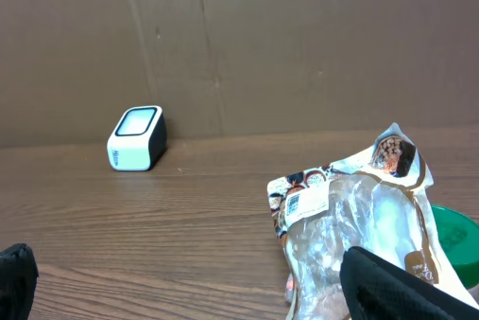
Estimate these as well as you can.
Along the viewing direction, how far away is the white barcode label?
26.7 centimeters
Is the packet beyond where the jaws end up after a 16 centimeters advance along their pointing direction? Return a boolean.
false
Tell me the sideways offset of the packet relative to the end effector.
12.0 centimeters to the right
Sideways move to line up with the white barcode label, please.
9.7 centimeters to the right
